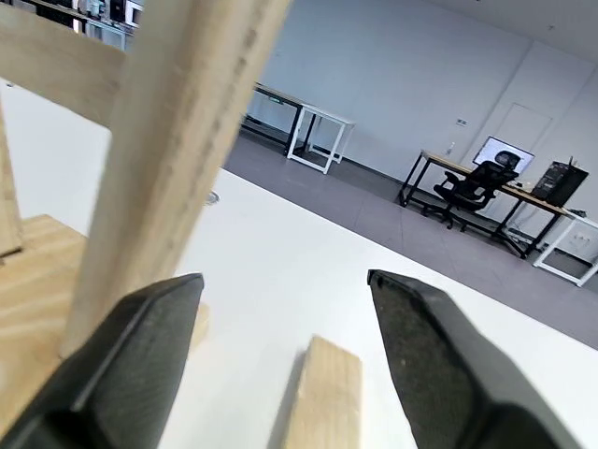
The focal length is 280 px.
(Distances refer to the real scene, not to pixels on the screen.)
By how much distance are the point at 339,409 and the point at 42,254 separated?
0.705ft

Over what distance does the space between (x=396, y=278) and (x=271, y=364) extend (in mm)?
142

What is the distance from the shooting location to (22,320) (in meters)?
0.15

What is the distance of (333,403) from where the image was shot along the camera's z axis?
16.3 cm

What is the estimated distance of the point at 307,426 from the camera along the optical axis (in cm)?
14.8

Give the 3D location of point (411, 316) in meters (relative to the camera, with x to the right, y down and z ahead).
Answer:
(0.029, 0.018, 0.071)

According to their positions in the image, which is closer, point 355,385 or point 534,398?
point 534,398

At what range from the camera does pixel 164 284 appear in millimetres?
78

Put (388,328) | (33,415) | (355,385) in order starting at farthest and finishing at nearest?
(355,385) → (388,328) → (33,415)

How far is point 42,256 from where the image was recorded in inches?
7.40

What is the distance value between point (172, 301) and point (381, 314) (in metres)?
0.06

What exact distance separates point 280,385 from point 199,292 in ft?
0.40

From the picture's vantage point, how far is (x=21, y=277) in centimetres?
17.1

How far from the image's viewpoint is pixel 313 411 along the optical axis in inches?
6.13

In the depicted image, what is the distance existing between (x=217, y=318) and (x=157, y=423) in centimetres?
15.0

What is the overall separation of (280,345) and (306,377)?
43 millimetres

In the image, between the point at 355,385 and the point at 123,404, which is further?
the point at 355,385

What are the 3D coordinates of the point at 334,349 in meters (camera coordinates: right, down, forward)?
(0.027, 0.074, 0.200)

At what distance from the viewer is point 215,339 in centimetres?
19.9

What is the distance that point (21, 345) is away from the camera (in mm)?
141

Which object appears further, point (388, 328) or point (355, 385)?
point (355, 385)

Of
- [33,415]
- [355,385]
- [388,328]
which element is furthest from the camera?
[355,385]

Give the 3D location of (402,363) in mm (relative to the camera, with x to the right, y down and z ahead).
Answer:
(28, 32, 76)
